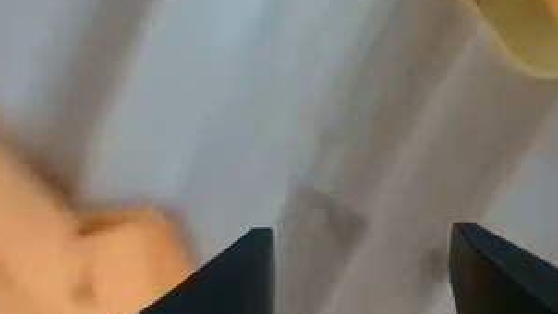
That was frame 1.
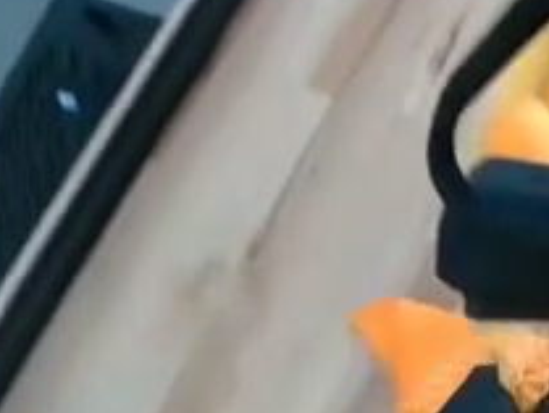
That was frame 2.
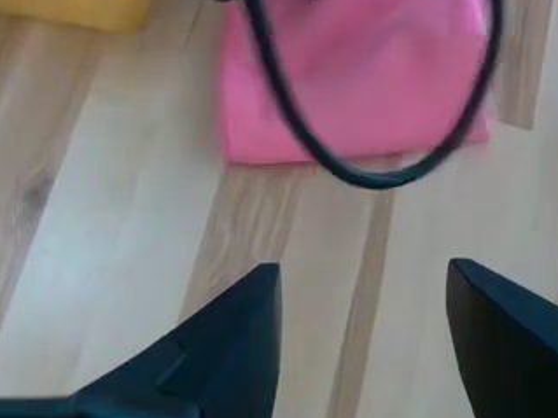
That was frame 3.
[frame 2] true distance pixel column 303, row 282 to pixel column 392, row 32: 16.8 centimetres
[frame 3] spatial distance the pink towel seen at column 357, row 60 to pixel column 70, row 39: 17.0 centimetres
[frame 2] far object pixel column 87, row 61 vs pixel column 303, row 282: pixel column 87, row 61
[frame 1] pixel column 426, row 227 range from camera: 26.8 centimetres
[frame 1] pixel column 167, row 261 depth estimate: 28.7 centimetres
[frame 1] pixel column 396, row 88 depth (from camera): 25.7 centimetres
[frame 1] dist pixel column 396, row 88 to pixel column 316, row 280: 9.8 centimetres
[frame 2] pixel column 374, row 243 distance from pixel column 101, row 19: 59.6 centimetres
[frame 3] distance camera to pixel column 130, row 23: 33.1 centimetres
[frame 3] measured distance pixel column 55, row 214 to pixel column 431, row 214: 21.3 centimetres
